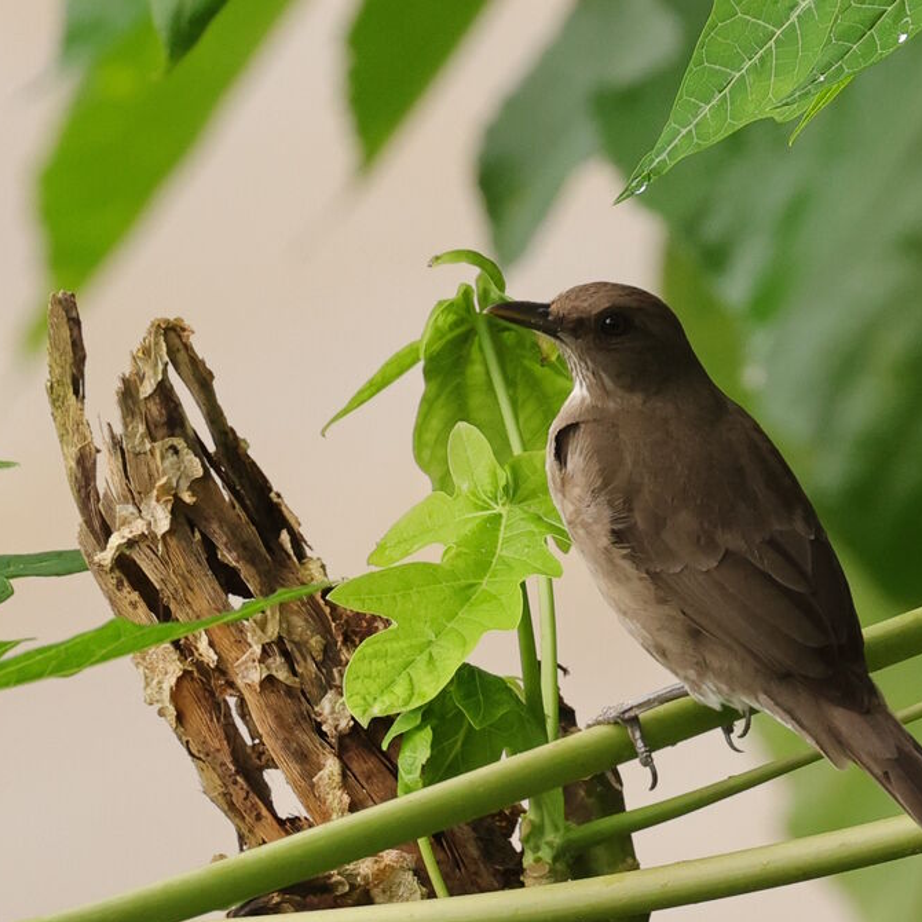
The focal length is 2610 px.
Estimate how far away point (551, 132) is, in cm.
87.0
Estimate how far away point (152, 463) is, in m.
0.727
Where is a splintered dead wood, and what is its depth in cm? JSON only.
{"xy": [241, 672], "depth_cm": 71.6}
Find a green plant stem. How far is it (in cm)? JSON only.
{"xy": [910, 714], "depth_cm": 69.0}
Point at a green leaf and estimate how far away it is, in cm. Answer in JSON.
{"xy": [452, 586], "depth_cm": 66.6}
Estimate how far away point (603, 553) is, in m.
0.755
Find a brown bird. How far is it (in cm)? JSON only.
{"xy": [720, 553], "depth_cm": 74.6}
